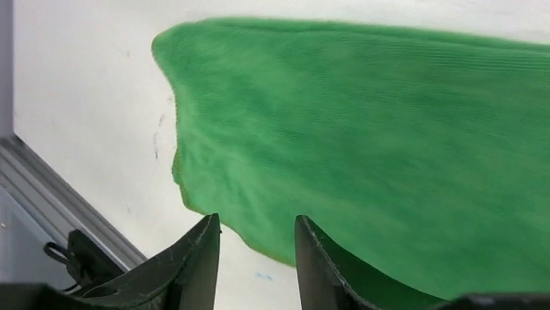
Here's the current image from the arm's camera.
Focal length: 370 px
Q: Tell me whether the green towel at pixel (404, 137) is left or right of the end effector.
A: right
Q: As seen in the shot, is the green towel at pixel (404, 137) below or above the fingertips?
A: above
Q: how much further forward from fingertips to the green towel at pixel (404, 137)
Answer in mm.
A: 59 millimeters
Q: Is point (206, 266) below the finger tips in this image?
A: yes
